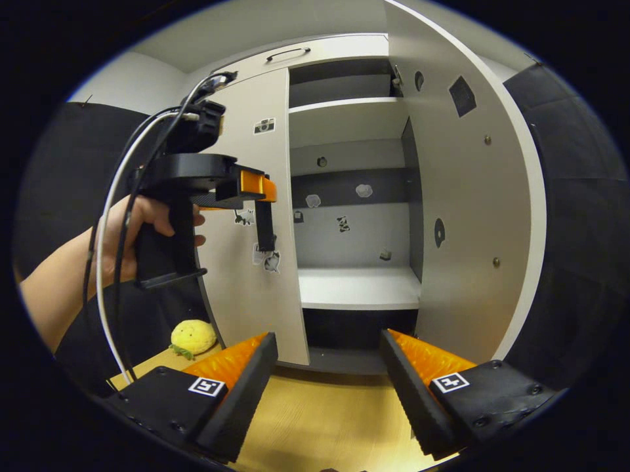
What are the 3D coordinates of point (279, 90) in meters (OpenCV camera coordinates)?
(-0.094, -0.404, 0.392)

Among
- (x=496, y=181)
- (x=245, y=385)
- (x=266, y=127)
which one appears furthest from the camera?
(x=266, y=127)

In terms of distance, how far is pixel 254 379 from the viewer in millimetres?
90

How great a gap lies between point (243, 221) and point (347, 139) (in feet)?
1.397

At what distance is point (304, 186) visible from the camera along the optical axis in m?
0.673

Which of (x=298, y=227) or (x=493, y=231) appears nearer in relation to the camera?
(x=493, y=231)

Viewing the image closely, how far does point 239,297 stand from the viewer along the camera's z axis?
49.0cm

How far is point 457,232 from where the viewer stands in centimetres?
18.7

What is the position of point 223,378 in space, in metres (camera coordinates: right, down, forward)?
(-0.050, 0.085, 0.079)

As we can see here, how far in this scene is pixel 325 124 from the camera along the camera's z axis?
47.5 centimetres

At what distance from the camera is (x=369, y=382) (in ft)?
1.428

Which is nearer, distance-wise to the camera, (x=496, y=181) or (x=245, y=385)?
(x=245, y=385)

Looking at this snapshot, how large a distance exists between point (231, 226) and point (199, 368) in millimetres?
410

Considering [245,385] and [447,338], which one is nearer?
[245,385]

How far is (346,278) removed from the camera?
542 millimetres

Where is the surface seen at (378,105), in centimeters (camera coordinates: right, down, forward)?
(13.1, -32.2, 35.8)

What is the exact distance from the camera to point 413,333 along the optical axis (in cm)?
35.9

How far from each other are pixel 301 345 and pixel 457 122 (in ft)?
1.857

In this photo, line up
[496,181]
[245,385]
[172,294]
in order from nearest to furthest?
[245,385] < [496,181] < [172,294]

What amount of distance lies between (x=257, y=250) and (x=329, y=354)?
1.176 ft

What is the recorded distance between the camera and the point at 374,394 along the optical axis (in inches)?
14.94

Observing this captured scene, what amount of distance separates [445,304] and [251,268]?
15.94 inches

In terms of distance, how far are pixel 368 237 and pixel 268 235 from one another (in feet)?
1.148
